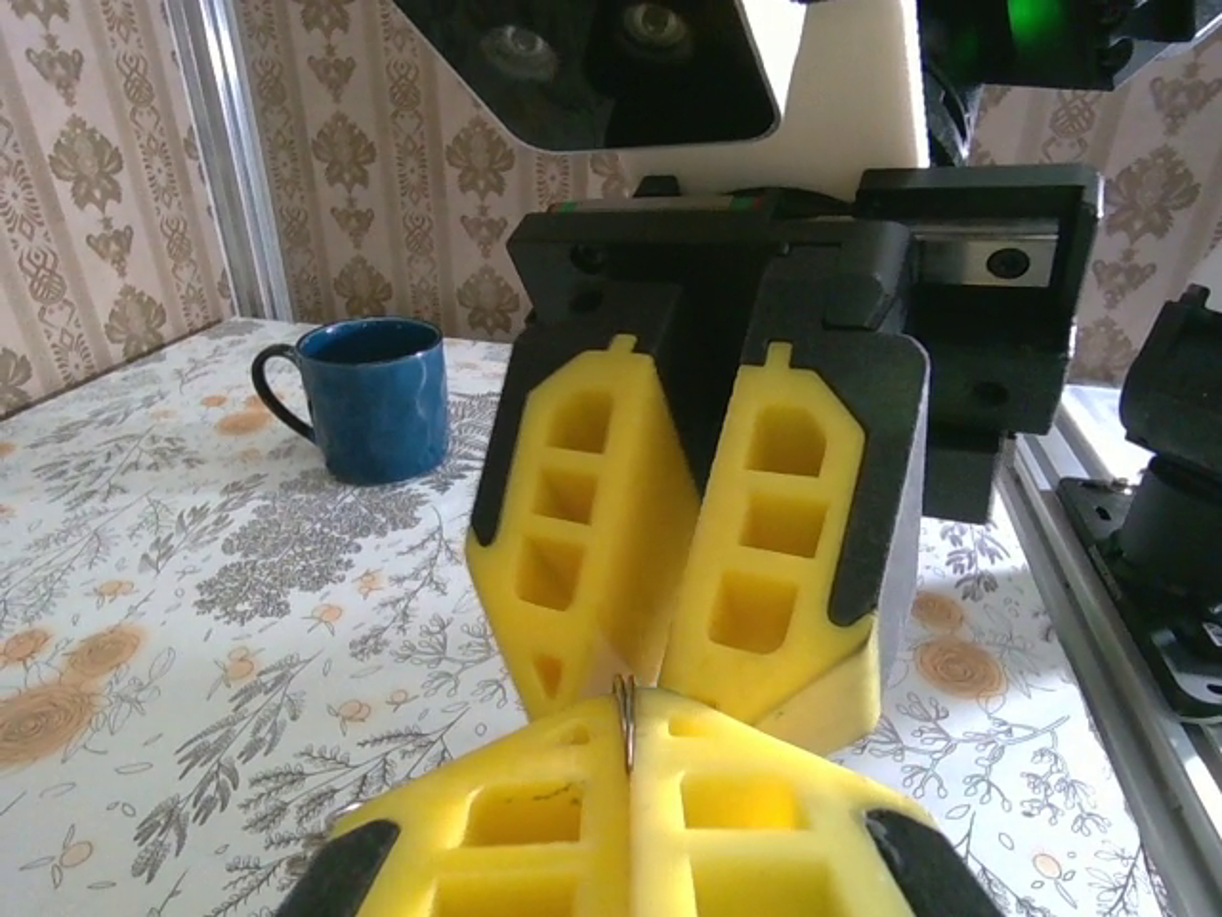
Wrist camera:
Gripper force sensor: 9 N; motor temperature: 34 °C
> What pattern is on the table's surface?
It has a floral pattern of grey leaves and orange flowers on a white background.
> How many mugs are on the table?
There is one mug on the table.
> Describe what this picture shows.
Two robot grippers with yellow fingers meet above a table with a floral covering, with a blue mug standing to the left and patterned wallpaper behind.
> Give me the range from the camera to the blue mug at [373, 400]. (in millimeters) No need to be exact.
439
> The blue mug at [373, 400] less wide than 200 mm? Reply YES or NO.
YES
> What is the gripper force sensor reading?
9 N
